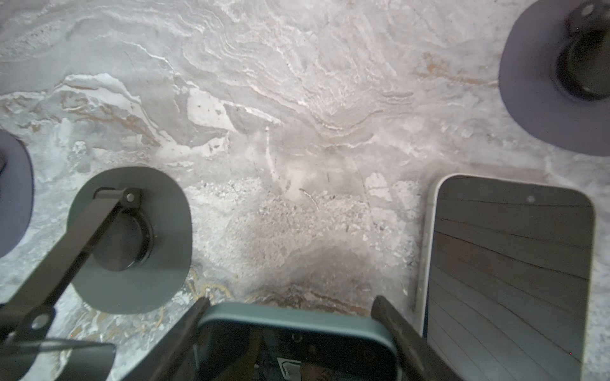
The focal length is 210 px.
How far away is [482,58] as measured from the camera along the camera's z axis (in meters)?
0.120

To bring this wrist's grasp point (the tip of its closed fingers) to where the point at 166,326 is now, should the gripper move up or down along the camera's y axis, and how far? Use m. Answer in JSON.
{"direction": "down", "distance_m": 0.026}

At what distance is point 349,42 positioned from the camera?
0.127 meters

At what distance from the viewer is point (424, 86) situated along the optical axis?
0.399 ft

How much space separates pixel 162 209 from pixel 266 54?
0.109 meters

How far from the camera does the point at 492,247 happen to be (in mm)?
105

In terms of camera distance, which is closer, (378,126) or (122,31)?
(378,126)

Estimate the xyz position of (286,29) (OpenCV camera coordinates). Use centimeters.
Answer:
(-0.2, -9.1, 13.2)

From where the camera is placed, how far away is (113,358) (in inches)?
3.50

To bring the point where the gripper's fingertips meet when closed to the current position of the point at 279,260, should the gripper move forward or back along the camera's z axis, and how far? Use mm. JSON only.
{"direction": "forward", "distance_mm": 26}

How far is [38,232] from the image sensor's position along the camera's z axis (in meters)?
0.137

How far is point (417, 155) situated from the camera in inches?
4.68

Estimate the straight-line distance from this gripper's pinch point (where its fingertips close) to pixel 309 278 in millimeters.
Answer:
27

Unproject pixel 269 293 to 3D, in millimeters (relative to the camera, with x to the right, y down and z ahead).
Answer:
(-12, 56, 119)

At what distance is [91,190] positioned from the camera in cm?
13.5

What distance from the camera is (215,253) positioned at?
0.409ft

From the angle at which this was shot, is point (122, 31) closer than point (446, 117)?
No

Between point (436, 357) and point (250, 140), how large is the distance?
0.388 feet

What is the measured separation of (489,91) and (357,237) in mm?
106

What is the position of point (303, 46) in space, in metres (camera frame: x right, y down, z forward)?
(0.008, -0.080, 0.130)

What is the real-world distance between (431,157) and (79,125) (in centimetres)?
21.9

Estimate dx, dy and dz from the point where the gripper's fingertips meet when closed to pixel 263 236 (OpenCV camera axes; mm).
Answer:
(-14, -23, 28)

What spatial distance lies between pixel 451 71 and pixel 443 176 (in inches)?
2.22

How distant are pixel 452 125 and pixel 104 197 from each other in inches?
7.76
